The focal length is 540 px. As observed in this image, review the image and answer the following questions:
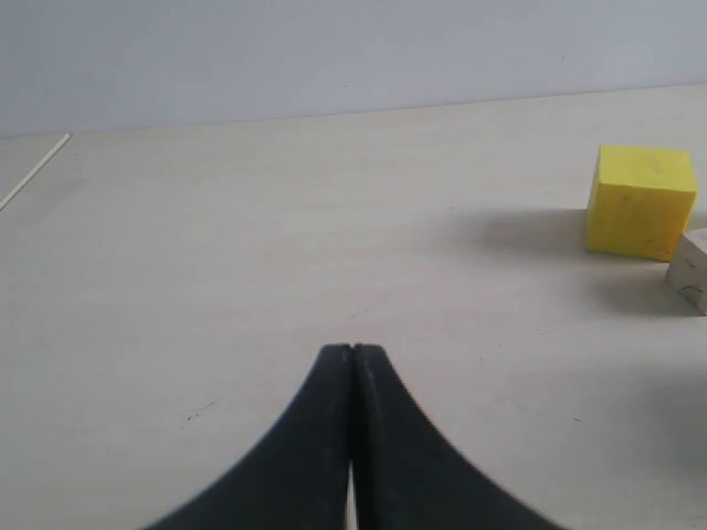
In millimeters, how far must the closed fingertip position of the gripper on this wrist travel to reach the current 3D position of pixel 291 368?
232

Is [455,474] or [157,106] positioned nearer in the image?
[455,474]

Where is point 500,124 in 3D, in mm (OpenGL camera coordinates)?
(165, 128, -601)

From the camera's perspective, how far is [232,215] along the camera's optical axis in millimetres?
495

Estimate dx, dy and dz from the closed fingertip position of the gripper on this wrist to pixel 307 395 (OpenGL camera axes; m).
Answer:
(-0.009, 0.006, 0.027)

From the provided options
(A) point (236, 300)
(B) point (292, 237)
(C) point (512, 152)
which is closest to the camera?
(A) point (236, 300)

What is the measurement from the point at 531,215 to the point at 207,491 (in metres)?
0.43

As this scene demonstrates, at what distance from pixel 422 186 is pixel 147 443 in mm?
317

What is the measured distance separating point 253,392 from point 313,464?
0.889 feet

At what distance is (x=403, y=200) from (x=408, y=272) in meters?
0.10

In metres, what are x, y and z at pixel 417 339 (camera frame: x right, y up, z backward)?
(0.043, -0.064, -0.353)

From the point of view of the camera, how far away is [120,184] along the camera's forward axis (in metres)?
0.56

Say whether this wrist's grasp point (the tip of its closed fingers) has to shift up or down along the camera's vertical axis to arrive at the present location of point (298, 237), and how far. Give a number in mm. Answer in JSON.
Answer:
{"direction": "up", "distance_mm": 34}

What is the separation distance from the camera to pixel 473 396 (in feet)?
1.03

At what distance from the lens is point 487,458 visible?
283mm

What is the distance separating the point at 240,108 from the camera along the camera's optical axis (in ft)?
2.17

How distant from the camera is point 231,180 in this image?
21.61 inches

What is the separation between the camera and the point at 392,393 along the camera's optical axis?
0.09m

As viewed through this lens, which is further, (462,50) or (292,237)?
(462,50)

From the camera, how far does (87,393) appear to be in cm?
34.1

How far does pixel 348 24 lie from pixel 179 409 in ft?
1.47

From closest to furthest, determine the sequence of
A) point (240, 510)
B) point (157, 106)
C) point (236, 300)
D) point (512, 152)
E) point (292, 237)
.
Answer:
point (240, 510), point (236, 300), point (292, 237), point (512, 152), point (157, 106)

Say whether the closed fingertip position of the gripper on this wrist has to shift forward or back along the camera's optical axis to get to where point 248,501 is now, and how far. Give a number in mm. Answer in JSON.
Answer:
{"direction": "back", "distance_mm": 57}

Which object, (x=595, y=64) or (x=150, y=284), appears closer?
(x=150, y=284)

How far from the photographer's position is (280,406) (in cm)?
32.0

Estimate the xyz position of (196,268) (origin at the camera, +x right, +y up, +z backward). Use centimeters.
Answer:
(-12.4, -2.3, -43.5)

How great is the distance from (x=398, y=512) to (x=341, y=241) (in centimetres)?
38.9
